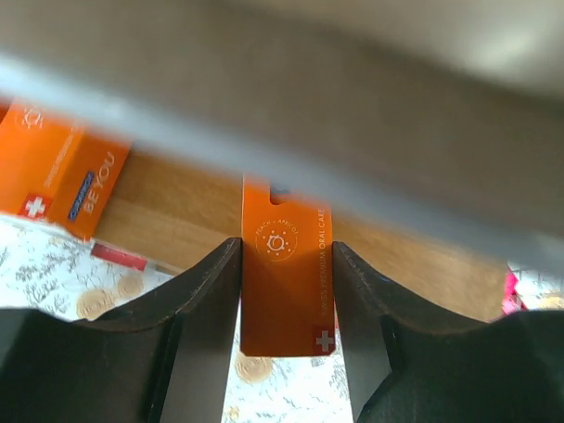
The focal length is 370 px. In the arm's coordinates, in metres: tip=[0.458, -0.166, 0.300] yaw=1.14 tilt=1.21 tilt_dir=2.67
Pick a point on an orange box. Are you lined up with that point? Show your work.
Orange box: pixel (288, 292)
Spot straight below the gripper: (286, 247)
Gap right in the image ~ 0.000 m
Gap up in the image ~ -0.019 m
Image right, in the arm's axes = (cos(yaw), sin(yaw)) = (cos(1.14), sin(1.14)) = (0.418, 0.909)
Image up, in the arm's axes = (-sin(yaw), cos(yaw)) = (-0.909, 0.418)
Move = gap right * image right + gap up * image up = 0.000 * (0.418, 0.909) + (-0.019) * (-0.909, 0.418) = (0.017, -0.008) m
New position = tip + move = (0.458, -0.166) + (0.017, -0.008) = (0.475, -0.174) m
Distance to move = sqrt(0.017**2 + (-0.008)**2) = 0.019 m
Lined up (within 0.02 m)? 0.019 < 0.02, so yes
